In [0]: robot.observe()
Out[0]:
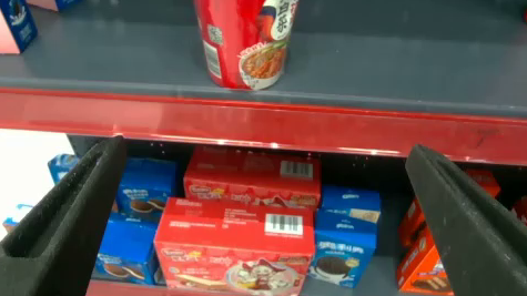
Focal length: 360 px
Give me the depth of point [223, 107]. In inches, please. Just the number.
13.0
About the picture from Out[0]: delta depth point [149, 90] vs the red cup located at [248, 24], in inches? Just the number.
1.9
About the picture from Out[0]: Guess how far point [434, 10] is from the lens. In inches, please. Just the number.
19.2
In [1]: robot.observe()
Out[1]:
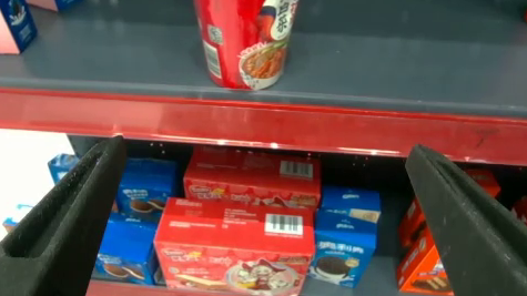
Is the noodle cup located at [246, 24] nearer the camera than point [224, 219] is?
Yes.
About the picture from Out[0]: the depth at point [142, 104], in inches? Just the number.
13.1
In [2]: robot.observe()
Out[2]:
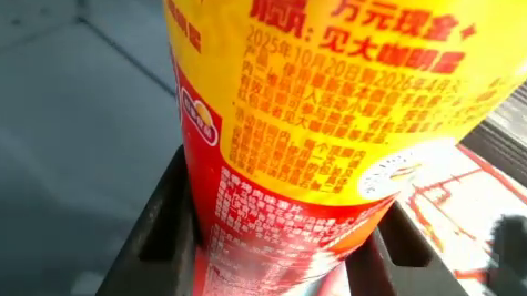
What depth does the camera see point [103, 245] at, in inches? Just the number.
8.2
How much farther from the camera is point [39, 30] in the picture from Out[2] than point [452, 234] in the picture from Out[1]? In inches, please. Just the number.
6.7
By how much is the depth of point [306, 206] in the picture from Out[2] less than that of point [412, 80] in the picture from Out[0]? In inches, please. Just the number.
12.0
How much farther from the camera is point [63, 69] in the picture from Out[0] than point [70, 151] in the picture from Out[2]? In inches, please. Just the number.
4.7
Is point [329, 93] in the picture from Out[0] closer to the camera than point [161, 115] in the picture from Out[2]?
No.
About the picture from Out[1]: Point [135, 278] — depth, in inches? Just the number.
24.0
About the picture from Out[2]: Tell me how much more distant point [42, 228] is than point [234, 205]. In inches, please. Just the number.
5.2
